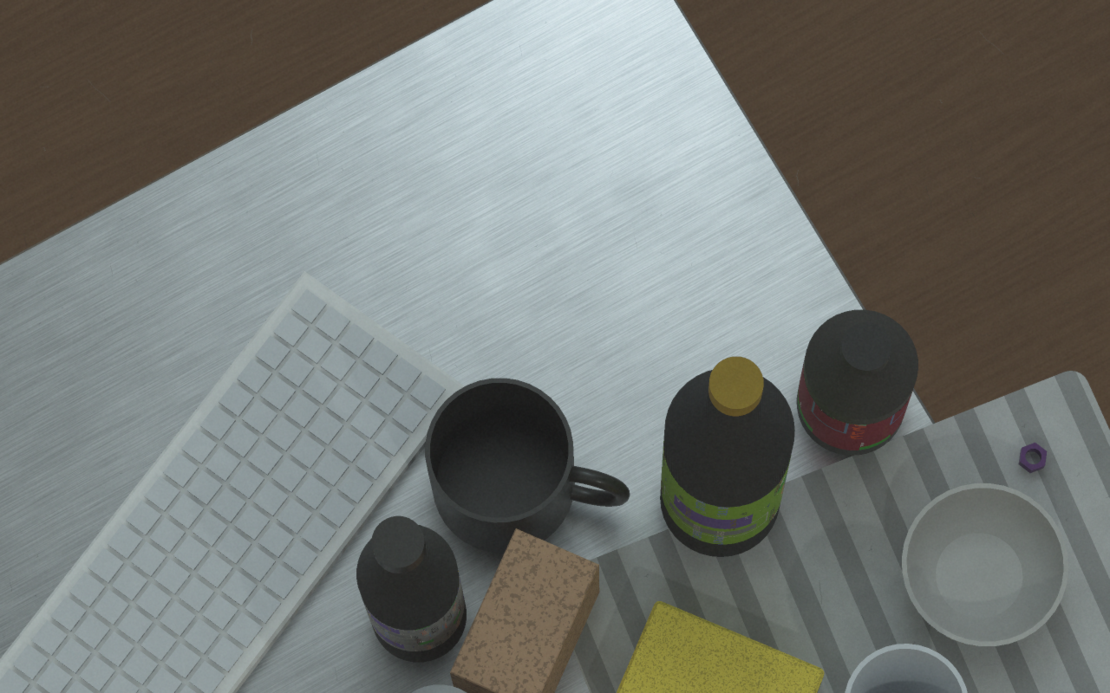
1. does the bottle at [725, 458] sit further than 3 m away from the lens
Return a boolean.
false
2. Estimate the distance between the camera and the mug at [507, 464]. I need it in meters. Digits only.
2.26
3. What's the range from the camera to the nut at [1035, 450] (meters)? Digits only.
2.25
